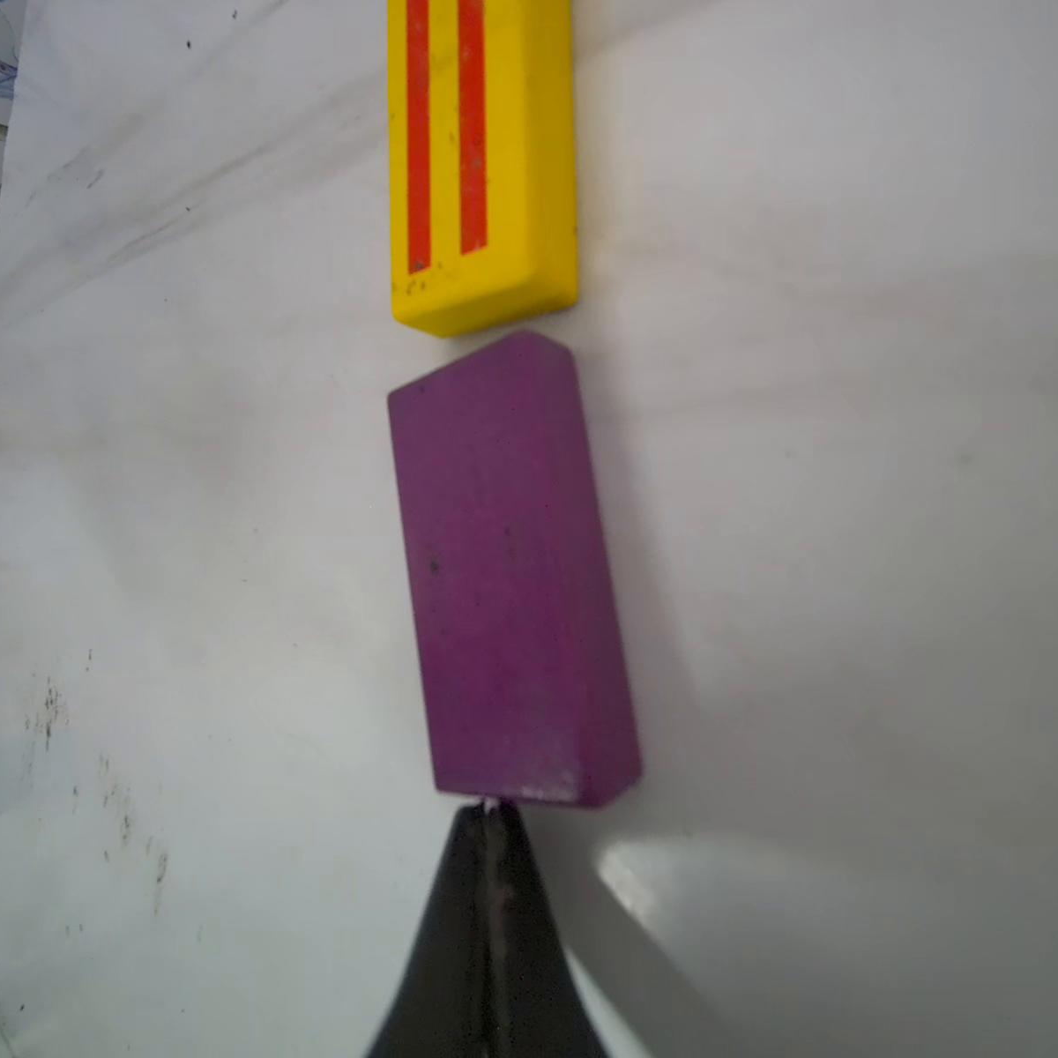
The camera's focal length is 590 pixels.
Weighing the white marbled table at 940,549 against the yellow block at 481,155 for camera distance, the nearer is the white marbled table.
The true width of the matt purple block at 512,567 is three centimetres.
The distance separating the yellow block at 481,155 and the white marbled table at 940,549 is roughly seven centimetres.
